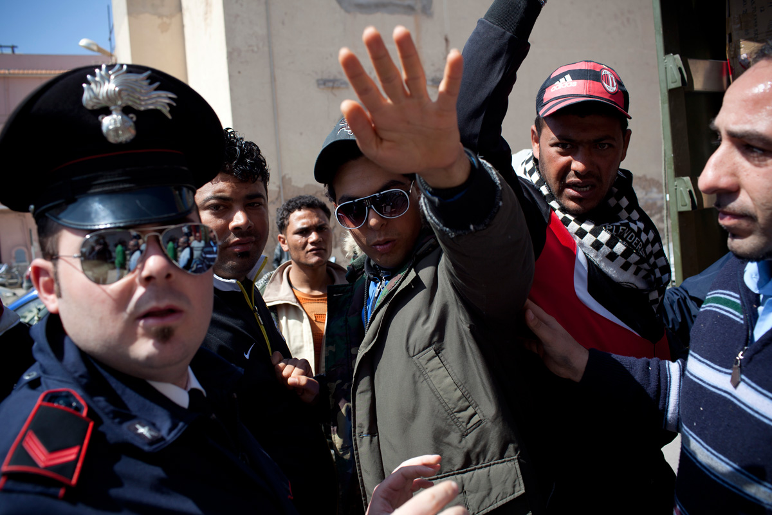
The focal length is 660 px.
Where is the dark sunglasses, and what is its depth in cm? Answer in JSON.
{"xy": [168, 239], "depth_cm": 60.2}
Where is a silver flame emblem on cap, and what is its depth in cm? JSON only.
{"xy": [123, 96], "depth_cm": 61.3}
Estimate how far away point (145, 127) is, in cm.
62.8
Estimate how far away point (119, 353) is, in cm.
57.8
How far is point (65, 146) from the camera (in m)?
0.600
